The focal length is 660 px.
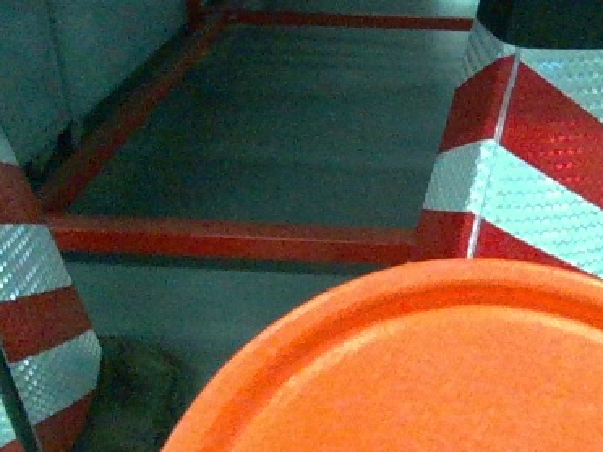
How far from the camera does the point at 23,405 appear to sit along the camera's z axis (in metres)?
0.607

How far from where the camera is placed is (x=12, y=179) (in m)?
0.614

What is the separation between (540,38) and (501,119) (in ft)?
0.215

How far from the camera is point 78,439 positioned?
72.8 centimetres

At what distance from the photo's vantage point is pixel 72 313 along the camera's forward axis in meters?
0.713

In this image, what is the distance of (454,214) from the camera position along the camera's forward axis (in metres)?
0.553

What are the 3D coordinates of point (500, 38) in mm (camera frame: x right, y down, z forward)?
(151, -144, 490)

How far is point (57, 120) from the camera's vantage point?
1.364 metres

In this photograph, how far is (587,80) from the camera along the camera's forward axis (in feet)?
1.588

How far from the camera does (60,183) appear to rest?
1.121m

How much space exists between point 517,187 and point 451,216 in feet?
0.221

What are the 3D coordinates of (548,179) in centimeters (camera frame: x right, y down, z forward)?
(19.9, -3.8, 51.3)

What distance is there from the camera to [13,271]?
60.3cm

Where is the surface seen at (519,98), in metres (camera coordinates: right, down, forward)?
(0.166, -0.098, 0.488)

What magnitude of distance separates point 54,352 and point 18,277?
95 millimetres
